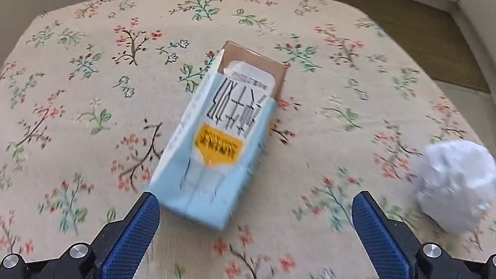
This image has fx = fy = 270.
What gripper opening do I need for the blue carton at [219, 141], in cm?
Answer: 5 cm.
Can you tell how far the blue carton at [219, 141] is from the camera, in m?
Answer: 0.16 m.
